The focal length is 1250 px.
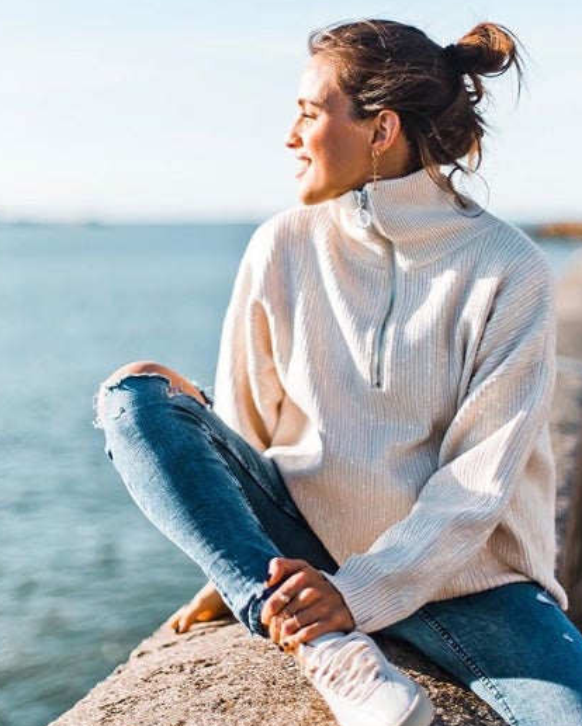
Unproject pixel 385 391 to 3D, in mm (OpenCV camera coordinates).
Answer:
(230, 68, 3042)

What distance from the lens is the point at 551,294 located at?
298 cm

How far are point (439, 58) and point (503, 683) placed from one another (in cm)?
154

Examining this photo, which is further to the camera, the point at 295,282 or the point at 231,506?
the point at 295,282

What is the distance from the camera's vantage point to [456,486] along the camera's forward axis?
2.84 m

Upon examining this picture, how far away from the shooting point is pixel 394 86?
311cm

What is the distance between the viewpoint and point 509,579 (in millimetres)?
2925

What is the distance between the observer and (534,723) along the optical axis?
260cm

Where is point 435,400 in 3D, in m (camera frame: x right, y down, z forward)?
(0.35, 0.09, 3.00)

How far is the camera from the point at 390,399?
3047mm

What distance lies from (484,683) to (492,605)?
203 mm

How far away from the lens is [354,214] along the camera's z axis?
3.17m

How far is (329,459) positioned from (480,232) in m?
0.67

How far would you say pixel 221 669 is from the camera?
2.83m

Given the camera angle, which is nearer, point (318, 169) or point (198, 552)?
point (198, 552)

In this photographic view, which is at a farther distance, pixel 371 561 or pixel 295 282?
pixel 295 282

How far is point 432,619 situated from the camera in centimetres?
287

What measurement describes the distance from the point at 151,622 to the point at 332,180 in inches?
216

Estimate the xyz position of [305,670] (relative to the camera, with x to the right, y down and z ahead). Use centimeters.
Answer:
(3, 63, 256)

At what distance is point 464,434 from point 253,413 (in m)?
0.67

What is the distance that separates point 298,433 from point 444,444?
457mm
